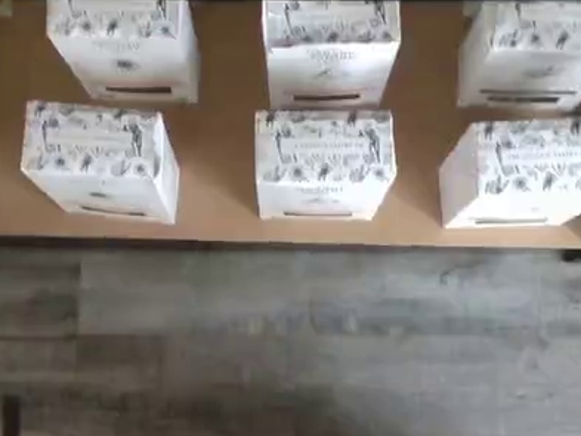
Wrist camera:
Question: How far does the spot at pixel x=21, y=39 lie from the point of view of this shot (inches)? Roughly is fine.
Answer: 39 in from the camera.

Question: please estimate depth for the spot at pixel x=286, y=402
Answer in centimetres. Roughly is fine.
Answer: 98 cm, roughly.

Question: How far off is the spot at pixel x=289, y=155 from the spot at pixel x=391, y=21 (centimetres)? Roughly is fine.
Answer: Approximately 16 cm.

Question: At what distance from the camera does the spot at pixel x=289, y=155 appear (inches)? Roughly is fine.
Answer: Estimated at 31 in.

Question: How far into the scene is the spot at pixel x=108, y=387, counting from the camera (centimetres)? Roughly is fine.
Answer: Roughly 98 cm from the viewpoint.

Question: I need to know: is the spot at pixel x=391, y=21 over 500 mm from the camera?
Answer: yes

